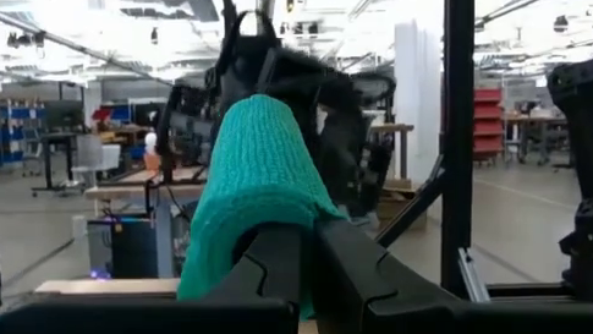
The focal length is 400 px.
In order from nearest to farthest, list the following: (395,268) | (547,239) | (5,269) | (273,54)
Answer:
1. (395,268)
2. (273,54)
3. (5,269)
4. (547,239)

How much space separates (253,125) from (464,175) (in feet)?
1.882

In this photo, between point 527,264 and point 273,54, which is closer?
point 273,54

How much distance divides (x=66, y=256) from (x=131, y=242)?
1162mm

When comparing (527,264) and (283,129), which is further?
(527,264)

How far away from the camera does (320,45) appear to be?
5.082 meters

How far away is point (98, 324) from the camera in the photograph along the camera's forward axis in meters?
0.033

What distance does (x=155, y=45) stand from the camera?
16.221 ft

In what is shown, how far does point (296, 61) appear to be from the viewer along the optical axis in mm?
313

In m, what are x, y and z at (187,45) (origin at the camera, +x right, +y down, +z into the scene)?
(-1.435, -1.593, 5.050)

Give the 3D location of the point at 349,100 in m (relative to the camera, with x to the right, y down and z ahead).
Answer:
(0.043, -0.055, 0.334)

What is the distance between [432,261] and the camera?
3.015 metres

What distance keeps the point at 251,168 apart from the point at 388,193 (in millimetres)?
3780

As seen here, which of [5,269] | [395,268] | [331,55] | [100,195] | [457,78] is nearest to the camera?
[395,268]

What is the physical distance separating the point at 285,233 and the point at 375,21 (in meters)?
5.363

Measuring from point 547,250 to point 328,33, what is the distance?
10.923 ft

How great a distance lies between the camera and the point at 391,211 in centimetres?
376.2

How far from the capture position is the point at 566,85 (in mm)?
703

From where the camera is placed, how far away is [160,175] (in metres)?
2.162

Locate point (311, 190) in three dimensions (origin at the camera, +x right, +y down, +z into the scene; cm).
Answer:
(0.3, 0.6, 9.7)

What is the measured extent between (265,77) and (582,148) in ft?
2.077

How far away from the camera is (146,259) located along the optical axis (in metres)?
2.202

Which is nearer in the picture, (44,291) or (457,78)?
(457,78)
